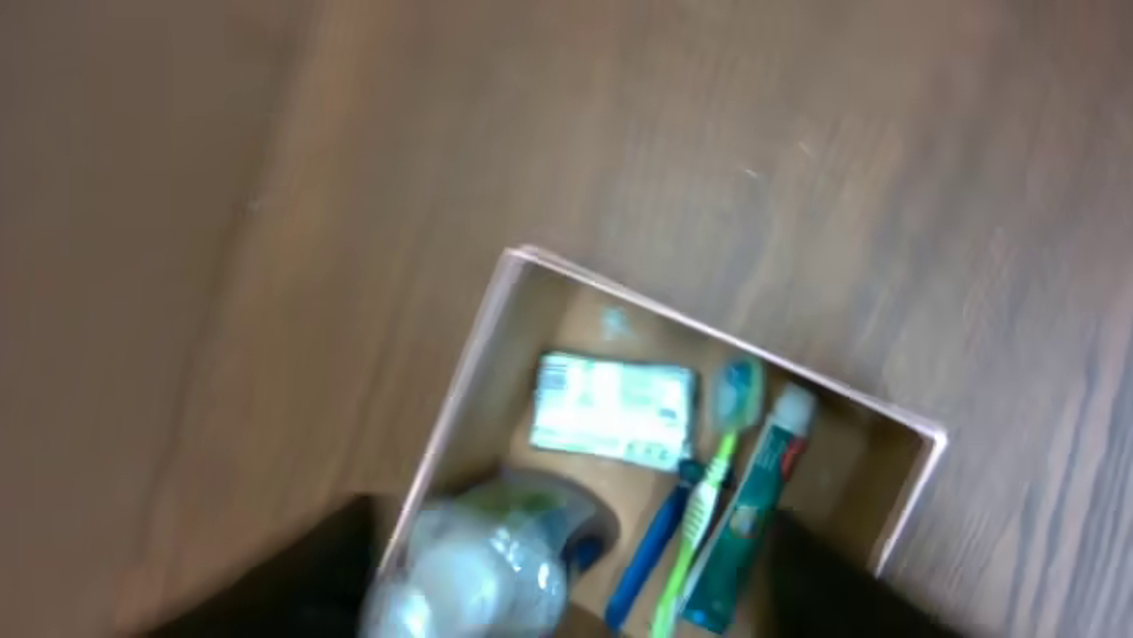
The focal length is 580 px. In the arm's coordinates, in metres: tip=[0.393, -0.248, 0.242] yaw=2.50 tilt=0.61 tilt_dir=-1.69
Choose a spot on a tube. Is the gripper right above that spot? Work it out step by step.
Tube: pixel (758, 505)
Going straight down, the gripper lands at: (709, 406)
Gap right in the image ≈ 0.026 m
Gap up in the image ≈ -0.050 m
Image right, in the arm's axes = (cos(yaw), sin(yaw)) = (cos(2.50), sin(2.50)) = (-0.801, 0.598)
Image up, in the arm's axes = (-sin(yaw), cos(yaw)) = (-0.598, -0.801)
Move = gap right × image right + gap up × image up = 0.026 × (-0.801, 0.598) + (-0.050) × (-0.598, -0.801) = (0.009, 0.056) m
Target = tip + move = (0.393, -0.248) + (0.009, 0.056) = (0.402, -0.192) m
Length of the move = √(0.009² + 0.056²) = 0.057 m
Lined up (within 0.02 m)? 0.057 ≥ 0.02, so no
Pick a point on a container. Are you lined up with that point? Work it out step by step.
Container: pixel (464, 383)
Going straight down, the gripper lands at: (709, 406)
Gap right in the image ≈ -0.102 m
Gap up in the image ≈ 0.015 m
Image right, in the arm's axes = (cos(yaw), sin(yaw)) = (cos(2.50), sin(2.50)) = (-0.801, 0.598)
Image up, in the arm's axes = (-sin(yaw), cos(yaw)) = (-0.598, -0.801)
Move = gap right × image right + gap up × image up = -0.102 × (-0.801, 0.598) + 0.015 × (-0.598, -0.801) = (0.073, -0.073) m
Target = tip + move = (0.393, -0.248) + (0.073, -0.073) = (0.466, -0.321) m
Length of the move = √(0.073² + (-0.073)²) = 0.103 m
Lined up (within 0.02 m)? 0.103 ≥ 0.02, so no
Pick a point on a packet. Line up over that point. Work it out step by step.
Packet: pixel (609, 408)
Going straight down, the gripper lands at: (709, 406)
Gap right in the image ≈ -0.052 m
Gap up in the image ≈ -0.001 m
Image right, in the arm's axes = (cos(yaw), sin(yaw)) = (cos(2.50), sin(2.50)) = (-0.801, 0.598)
Image up, in the arm's axes = (-sin(yaw), cos(yaw)) = (-0.598, -0.801)
Move = gap right × image right + gap up × image up = -0.052 × (-0.801, 0.598) + (-0.001) × (-0.598, -0.801) = (0.042, -0.030) m
Target = tip + move = (0.393, -0.248) + (0.042, -0.030) = (0.435, -0.278) m
Length of the move = √(0.042² + (-0.030)²) = 0.052 m
Lined up already (within 0.02 m)? 0.052 ≥ 0.02, so no
